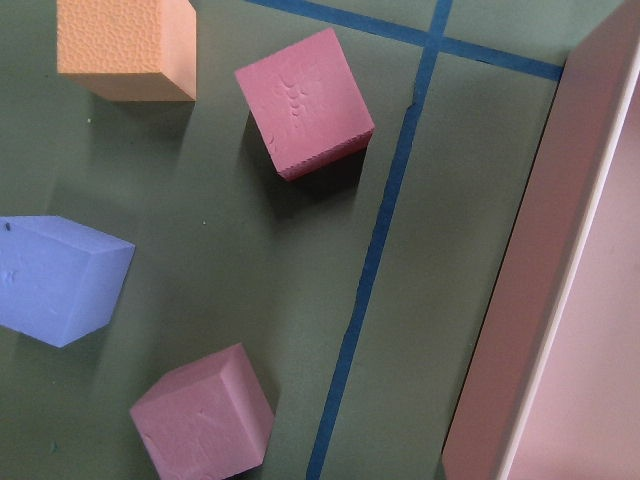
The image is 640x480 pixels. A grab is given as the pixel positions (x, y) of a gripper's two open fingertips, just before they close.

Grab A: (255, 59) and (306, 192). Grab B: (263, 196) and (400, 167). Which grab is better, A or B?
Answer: A

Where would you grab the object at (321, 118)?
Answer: [[248, 140], [369, 86]]

